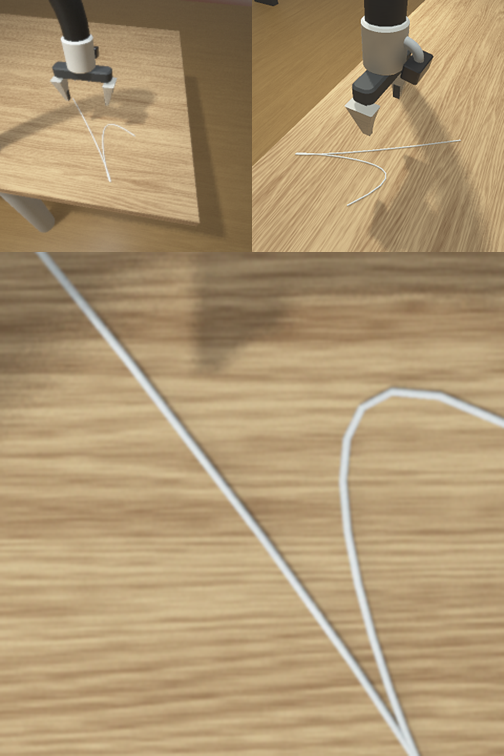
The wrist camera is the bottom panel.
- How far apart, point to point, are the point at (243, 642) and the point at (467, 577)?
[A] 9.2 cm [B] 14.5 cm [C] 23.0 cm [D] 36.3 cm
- [A] 9.2 cm
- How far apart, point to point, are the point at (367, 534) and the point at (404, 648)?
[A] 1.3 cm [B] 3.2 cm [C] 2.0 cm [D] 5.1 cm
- [D] 5.1 cm
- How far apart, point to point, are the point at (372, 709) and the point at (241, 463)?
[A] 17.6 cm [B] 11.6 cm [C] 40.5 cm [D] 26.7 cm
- [B] 11.6 cm
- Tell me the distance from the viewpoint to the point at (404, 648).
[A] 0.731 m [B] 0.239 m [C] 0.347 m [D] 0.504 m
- [B] 0.239 m
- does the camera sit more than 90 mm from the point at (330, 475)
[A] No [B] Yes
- [B] Yes
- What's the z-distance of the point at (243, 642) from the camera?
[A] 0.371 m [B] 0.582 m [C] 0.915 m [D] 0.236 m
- [D] 0.236 m
